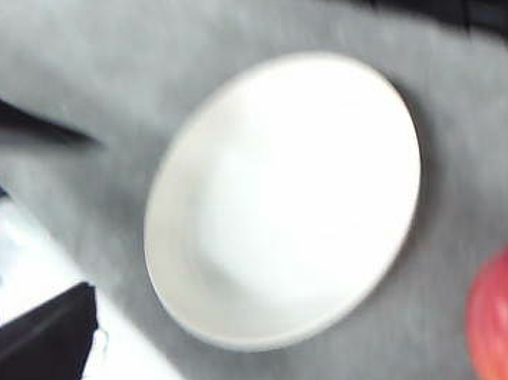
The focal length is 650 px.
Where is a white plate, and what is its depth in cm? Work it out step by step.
Pixel: (281, 204)
Opposite edges: (170, 314), (394, 90)
Span in the image = sqrt((394 - 170)**2 + (314 - 90)**2) = 317 px
Physical span ~ 19.9 cm
Depth = focal length * physical span / span in the image = 650 * 19.9 / 317 = 40.8 cm
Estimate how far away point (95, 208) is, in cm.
52.1
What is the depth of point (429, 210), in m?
0.387
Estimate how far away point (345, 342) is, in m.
0.372
